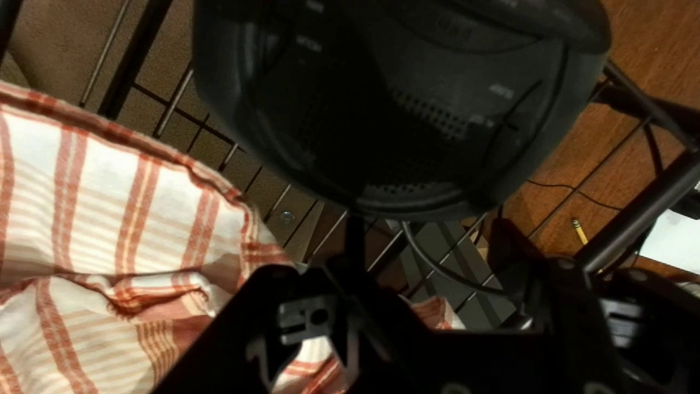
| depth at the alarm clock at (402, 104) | 12.7 centimetres. |
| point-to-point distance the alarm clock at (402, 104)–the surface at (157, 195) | 11.6 centimetres. |
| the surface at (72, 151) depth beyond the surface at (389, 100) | 3.7 centimetres. |
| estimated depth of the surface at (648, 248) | 60.8 centimetres. |
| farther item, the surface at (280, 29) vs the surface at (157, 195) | The surface at (157, 195). |
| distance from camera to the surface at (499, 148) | 13.5 centimetres. |
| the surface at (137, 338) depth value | 20.2 centimetres. |
